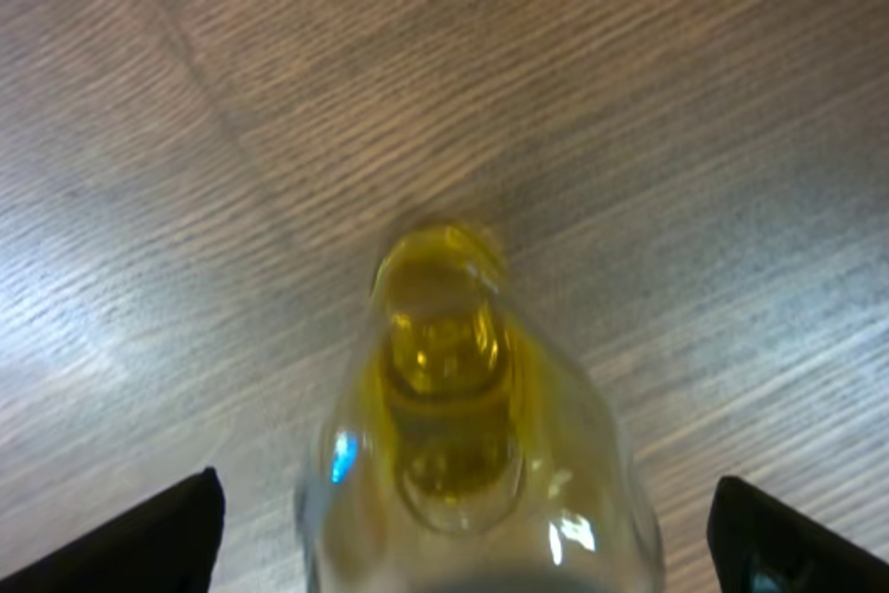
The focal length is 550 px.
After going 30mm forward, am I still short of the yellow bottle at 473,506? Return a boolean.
True
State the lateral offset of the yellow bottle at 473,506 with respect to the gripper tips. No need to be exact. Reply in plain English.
For the yellow bottle at 473,506: 2mm to the right.
